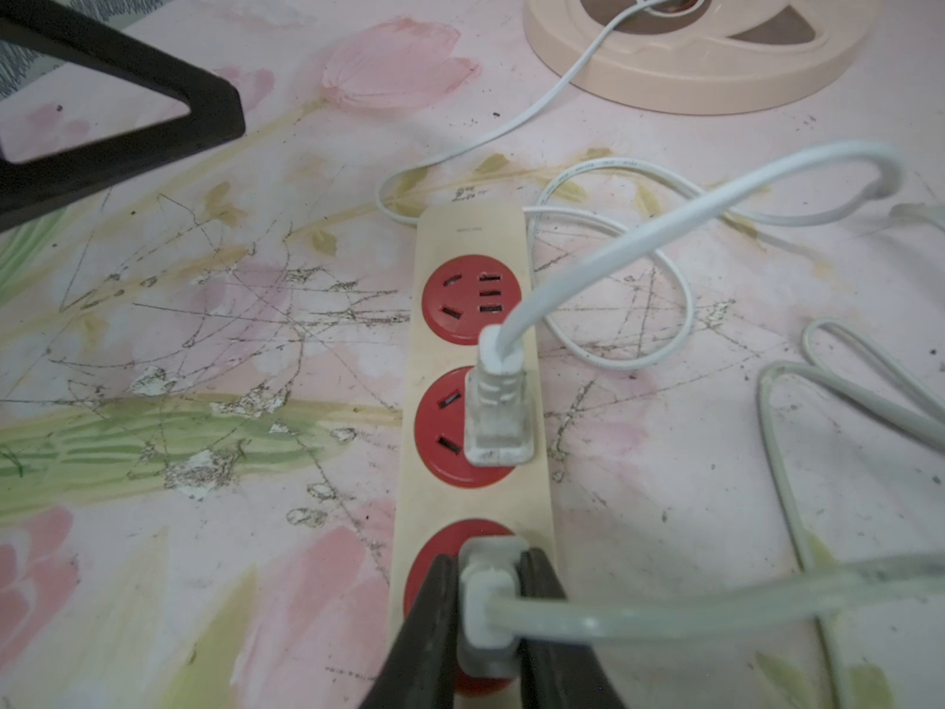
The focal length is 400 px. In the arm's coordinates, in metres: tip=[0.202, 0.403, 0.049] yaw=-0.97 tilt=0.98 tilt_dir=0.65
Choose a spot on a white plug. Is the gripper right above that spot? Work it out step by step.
White plug: pixel (498, 405)
Spot straight below the gripper: (485, 572)
Gap right in the image ~ 0.004 m
Gap up in the image ~ 0.032 m
Image right, in the arm's axes = (cos(yaw), sin(yaw)) = (cos(-0.97), sin(-0.97)) = (0.565, -0.825)
Image up, in the arm's axes = (-sin(yaw), cos(yaw)) = (0.825, 0.565)
Move = gap right * image right + gap up * image up = 0.004 * (0.565, -0.825) + 0.032 * (0.825, 0.565) = (0.029, 0.015) m
Goal = tip + move = (0.202, 0.403) + (0.029, 0.015) = (0.231, 0.418) m
Length of the move = sqrt(0.029**2 + 0.015**2) = 0.033 m
Lined up (within 0.02 m)? 0.033 >= 0.02, so no
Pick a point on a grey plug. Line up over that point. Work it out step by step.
Grey plug: pixel (489, 619)
Spot straight below the gripper: (485, 572)
Gap right in the image ~ 0.002 m
Gap up in the image ~ -0.008 m
Image right, in the arm's axes = (cos(yaw), sin(yaw)) = (cos(-0.97), sin(-0.97)) = (0.565, -0.825)
Image up, in the arm's axes = (-sin(yaw), cos(yaw)) = (0.825, 0.565)
Move = gap right * image right + gap up * image up = 0.002 * (0.565, -0.825) + (-0.008) * (0.825, 0.565) = (-0.005, -0.006) m
Goal = tip + move = (0.202, 0.403) + (-0.005, -0.006) = (0.197, 0.397) m
Length of the move = sqrt((-0.005)**2 + (-0.006)**2) = 0.008 m
Lined up to begin with (within 0.02 m)? 0.008 < 0.02, so yes
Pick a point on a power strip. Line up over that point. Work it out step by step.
Power strip: pixel (471, 237)
Spot straight below the gripper: (485, 572)
Gap right in the image ~ -0.007 m
Gap up in the image ~ 0.113 m
Image right, in the arm's axes = (cos(yaw), sin(yaw)) = (cos(-0.97), sin(-0.97)) = (0.565, -0.825)
Image up, in the arm's axes = (-sin(yaw), cos(yaw)) = (0.825, 0.565)
Move = gap right * image right + gap up * image up = -0.007 * (0.565, -0.825) + 0.113 * (0.825, 0.565) = (0.089, 0.070) m
Goal = tip + move = (0.202, 0.403) + (0.089, 0.070) = (0.291, 0.473) m
Length of the move = sqrt(0.089**2 + 0.070**2) = 0.113 m
Lined up to begin with (within 0.02 m)? 0.113 >= 0.02, so no
